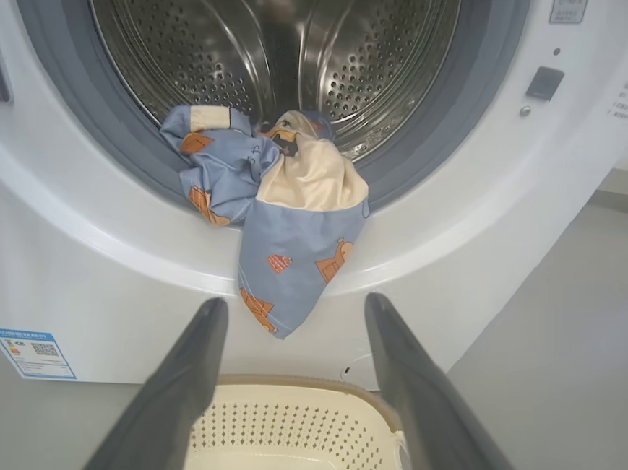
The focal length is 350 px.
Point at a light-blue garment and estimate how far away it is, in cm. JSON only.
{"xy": [297, 241], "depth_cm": 30.6}
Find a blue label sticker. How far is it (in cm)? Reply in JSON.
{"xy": [31, 346], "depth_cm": 40.8}
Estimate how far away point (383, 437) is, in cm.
39.0
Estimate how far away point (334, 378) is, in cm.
50.1
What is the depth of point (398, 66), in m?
0.586
